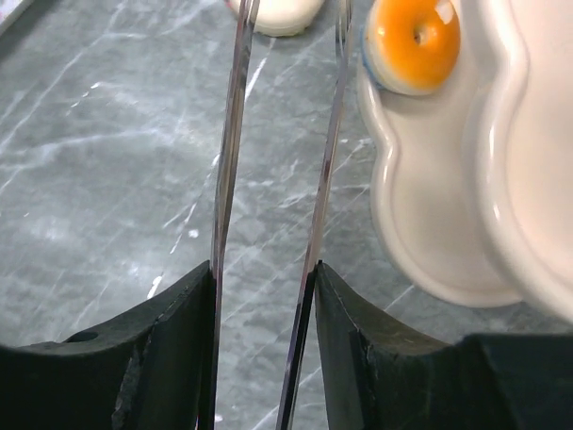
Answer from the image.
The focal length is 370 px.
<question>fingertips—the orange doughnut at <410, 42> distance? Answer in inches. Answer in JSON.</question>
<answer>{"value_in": 7.0}</answer>
